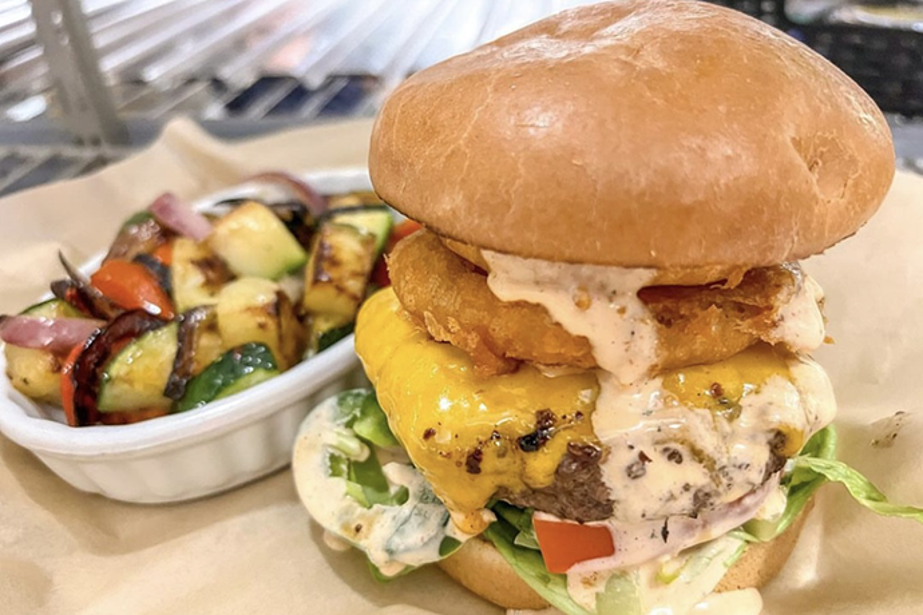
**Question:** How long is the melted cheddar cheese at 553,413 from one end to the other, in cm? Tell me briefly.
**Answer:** Around 9.5 cm, longest side.

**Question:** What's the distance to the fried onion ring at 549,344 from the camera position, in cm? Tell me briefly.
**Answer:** Maybe 27.6 cm.

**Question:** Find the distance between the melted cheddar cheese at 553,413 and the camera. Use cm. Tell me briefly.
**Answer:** About 27.8 cm from the camera.

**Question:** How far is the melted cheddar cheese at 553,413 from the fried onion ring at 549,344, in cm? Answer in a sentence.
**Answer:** My estimate is 1.5 cm.

